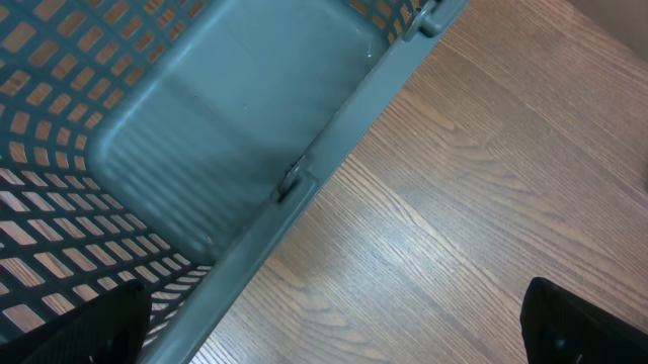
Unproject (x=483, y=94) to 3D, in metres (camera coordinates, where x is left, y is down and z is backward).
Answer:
(-0.214, -0.121, -0.444)

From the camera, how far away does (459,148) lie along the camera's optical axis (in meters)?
0.433

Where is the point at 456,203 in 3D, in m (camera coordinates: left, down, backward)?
(-0.168, 0.026, -0.423)

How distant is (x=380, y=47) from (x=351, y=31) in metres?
0.043

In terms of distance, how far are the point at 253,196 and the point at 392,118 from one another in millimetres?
206

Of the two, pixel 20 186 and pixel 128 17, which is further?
pixel 128 17

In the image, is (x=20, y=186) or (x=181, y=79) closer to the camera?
(x=20, y=186)

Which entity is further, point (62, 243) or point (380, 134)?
point (380, 134)

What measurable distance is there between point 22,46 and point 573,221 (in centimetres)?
61.0

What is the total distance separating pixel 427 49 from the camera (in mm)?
159

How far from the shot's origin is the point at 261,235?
0.453ft

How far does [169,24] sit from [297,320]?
382 mm

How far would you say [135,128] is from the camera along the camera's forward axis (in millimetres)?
402

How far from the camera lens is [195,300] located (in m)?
0.133

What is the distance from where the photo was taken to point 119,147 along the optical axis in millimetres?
399

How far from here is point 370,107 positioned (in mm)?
152

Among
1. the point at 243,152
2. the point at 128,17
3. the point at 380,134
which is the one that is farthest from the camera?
the point at 380,134

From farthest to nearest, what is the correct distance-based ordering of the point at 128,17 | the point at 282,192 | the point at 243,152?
the point at 243,152, the point at 128,17, the point at 282,192

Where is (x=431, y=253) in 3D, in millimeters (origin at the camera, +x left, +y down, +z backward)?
(-134, 88, -414)

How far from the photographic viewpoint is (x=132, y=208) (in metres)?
0.388

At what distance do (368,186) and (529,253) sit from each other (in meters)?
0.222

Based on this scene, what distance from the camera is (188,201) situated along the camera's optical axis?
394 mm

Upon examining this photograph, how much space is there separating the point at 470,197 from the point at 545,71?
0.211m
